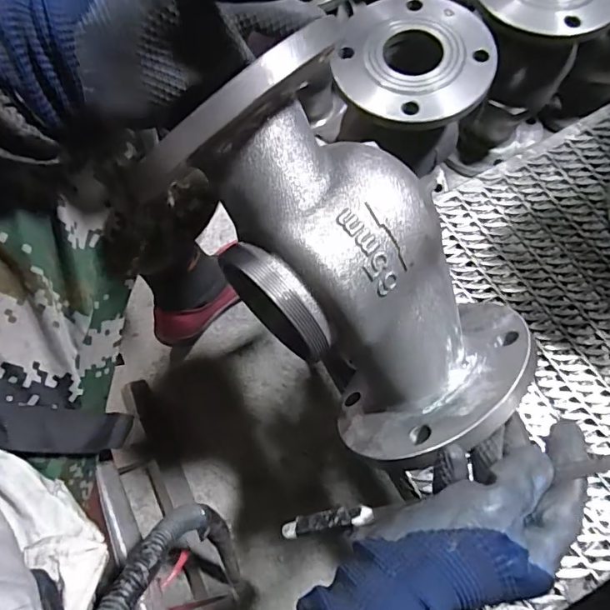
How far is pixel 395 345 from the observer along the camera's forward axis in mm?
343

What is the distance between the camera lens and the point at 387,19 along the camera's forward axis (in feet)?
1.74

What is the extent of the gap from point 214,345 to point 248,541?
0.888 ft

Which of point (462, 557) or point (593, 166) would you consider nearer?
point (462, 557)

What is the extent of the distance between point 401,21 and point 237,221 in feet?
1.15

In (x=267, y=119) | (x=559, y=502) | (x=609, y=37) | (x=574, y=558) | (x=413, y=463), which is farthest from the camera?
(x=609, y=37)

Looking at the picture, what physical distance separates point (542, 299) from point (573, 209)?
115 mm

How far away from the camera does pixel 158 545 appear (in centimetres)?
35.5

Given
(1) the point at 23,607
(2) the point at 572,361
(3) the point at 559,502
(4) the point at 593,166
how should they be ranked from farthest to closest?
1. (4) the point at 593,166
2. (2) the point at 572,361
3. (3) the point at 559,502
4. (1) the point at 23,607

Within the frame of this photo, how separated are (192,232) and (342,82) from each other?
0.757 ft

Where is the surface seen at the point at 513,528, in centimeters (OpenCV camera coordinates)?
(10.6, 11.3, 24.3)

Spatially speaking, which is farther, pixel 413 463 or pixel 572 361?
pixel 572 361

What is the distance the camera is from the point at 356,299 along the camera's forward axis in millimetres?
301

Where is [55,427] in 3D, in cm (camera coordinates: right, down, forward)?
(-18.1, 8.9, 34.9)

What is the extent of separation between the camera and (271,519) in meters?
0.63

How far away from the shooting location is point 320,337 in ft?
1.05

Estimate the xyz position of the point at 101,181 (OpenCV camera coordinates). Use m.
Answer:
(-0.138, -0.084, 0.324)

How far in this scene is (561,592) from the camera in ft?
1.32

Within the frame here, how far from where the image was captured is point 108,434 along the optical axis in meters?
0.40

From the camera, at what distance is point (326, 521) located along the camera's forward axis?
32.7cm

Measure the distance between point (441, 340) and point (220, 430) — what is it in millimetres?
406

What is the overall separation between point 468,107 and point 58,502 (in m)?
0.50

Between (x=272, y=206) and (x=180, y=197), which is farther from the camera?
(x=180, y=197)
